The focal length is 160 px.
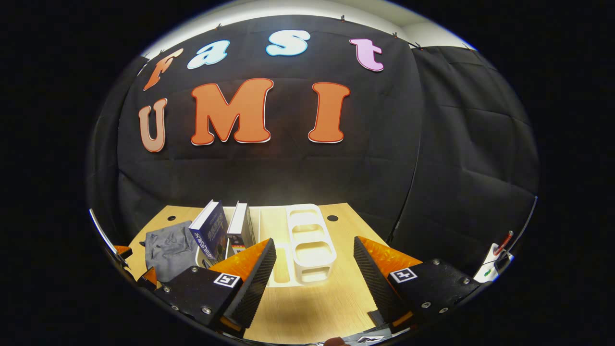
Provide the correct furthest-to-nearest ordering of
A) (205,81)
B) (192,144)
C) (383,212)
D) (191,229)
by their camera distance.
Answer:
(383,212) → (192,144) → (205,81) → (191,229)

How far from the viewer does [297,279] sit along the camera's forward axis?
1.084 ft

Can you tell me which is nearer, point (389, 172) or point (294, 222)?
point (294, 222)

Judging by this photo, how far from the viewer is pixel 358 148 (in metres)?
0.70

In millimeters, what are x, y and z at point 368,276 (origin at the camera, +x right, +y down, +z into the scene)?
(45, 84, 85)

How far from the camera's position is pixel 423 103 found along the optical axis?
0.60 metres

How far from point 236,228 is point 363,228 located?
0.51 metres

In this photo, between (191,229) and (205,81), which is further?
(205,81)

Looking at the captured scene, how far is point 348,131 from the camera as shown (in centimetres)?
65.0

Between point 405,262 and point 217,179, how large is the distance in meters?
0.74

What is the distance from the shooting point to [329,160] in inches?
27.45

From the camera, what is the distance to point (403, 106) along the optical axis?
2.042ft

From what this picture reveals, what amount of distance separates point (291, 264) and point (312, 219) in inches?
7.30

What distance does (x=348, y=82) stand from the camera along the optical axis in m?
0.54

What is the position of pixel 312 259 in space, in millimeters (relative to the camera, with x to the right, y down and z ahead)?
(8, 217, 308)

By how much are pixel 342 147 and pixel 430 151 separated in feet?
1.68

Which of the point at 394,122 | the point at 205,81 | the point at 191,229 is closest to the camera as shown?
the point at 191,229

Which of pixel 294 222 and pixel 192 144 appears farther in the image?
pixel 192 144

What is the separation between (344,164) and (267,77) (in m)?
0.56

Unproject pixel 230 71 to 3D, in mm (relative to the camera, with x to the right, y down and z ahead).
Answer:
(-316, -486, 419)

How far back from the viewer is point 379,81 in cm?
56.1

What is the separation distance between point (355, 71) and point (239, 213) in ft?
2.54

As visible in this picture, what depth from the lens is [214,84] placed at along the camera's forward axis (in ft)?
1.39
